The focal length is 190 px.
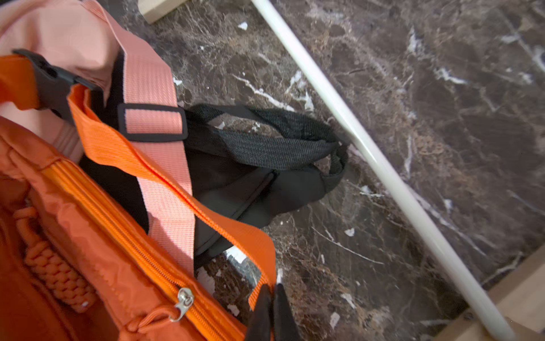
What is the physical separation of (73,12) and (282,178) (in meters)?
0.215

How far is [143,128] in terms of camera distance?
143 millimetres

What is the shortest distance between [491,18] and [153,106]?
0.342 m

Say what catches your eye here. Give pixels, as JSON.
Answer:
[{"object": "orange strap", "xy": [236, 233]}]

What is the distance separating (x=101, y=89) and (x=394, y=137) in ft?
0.861

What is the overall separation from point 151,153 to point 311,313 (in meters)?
0.179

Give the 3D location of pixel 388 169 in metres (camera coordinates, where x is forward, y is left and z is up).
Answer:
(0.156, -0.096, 0.001)

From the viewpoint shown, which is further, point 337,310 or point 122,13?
point 122,13

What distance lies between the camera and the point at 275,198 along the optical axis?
0.527 feet

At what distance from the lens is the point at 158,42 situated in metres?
0.217

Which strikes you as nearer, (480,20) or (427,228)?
(427,228)

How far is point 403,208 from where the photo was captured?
15.4cm

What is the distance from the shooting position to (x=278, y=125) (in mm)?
162

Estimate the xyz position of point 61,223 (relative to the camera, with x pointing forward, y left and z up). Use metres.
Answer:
(0.141, 0.155, -0.036)

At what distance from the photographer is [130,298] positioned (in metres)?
0.137

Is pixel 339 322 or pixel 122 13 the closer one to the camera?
pixel 339 322

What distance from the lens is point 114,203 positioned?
150 millimetres

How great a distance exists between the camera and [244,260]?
17.2 centimetres
